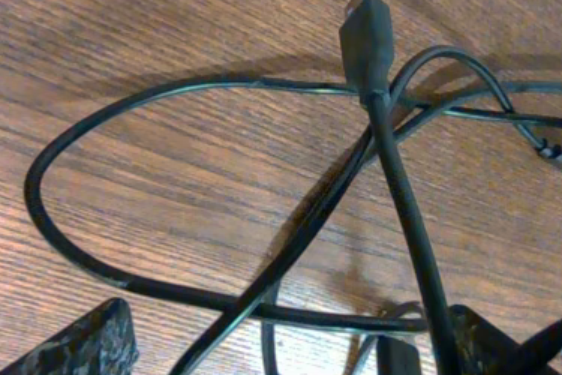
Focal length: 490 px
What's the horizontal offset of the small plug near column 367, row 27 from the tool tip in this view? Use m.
right 0.019 metres
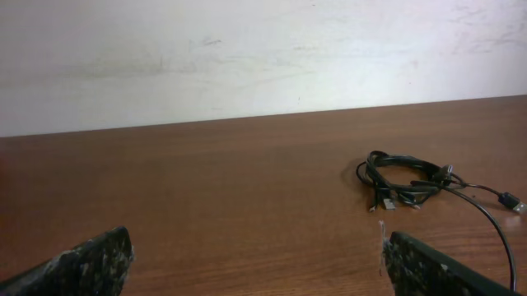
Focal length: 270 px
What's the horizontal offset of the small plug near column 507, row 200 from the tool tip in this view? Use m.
right 0.302 metres
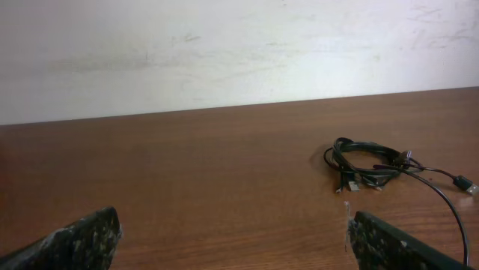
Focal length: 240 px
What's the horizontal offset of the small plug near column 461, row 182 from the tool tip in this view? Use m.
right 0.301 metres
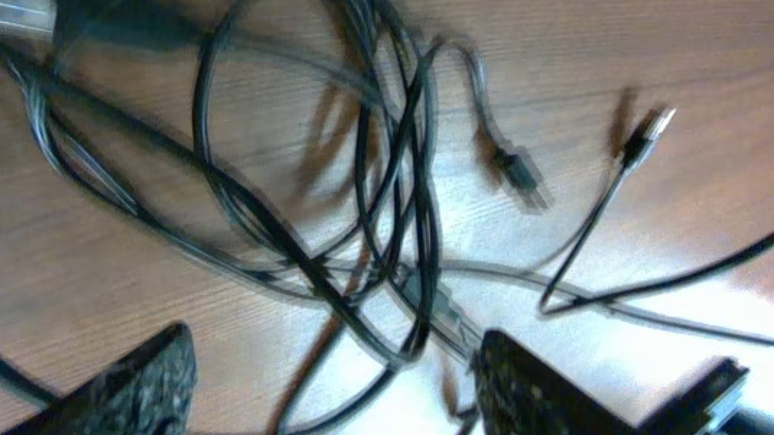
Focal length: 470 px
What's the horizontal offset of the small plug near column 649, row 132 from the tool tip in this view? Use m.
right 0.165 metres
